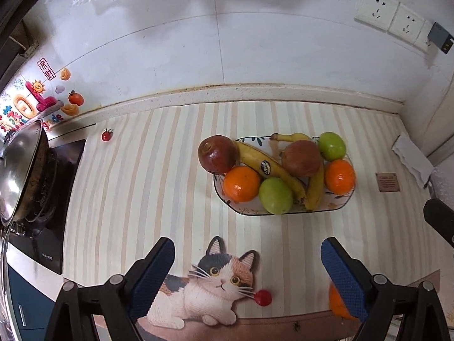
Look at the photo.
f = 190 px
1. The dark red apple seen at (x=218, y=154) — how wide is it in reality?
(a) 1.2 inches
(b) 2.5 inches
b
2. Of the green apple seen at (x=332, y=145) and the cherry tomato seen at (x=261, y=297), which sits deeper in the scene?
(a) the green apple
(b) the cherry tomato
a
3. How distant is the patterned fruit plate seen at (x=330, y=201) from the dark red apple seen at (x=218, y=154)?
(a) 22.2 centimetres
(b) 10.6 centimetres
a
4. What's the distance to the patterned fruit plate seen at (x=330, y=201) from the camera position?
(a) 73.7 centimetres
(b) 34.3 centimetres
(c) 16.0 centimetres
b
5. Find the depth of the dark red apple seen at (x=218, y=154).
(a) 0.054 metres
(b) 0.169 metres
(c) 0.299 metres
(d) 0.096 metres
c
